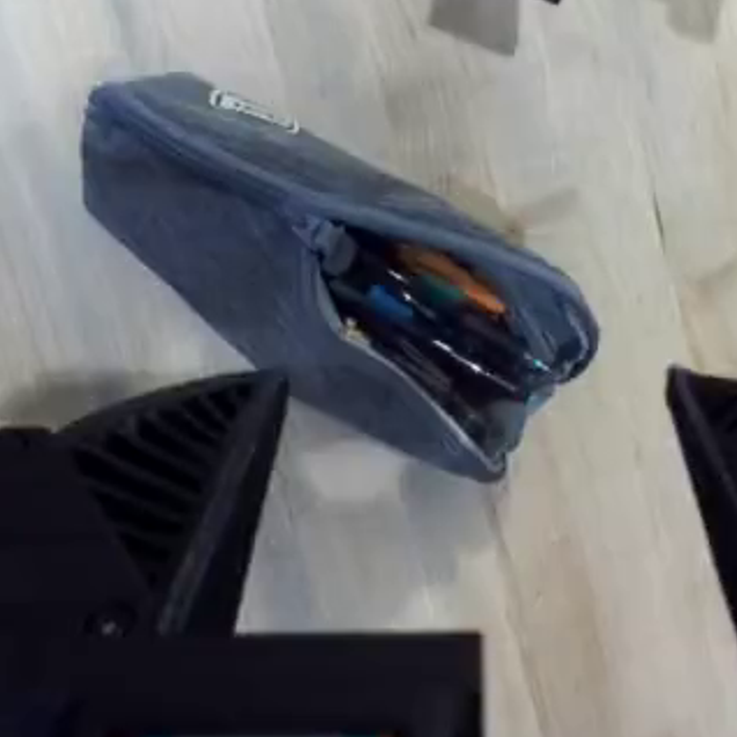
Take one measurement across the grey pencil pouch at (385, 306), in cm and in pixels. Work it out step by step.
Actual span ≈ 22.6 cm
Edge pixels: (82, 148), (550, 393)
Apparent span = √((550 − 82)² + (393 − 148)²) = 528 px
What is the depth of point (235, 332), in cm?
37.0
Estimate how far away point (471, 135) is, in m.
0.430
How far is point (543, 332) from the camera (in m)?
0.391
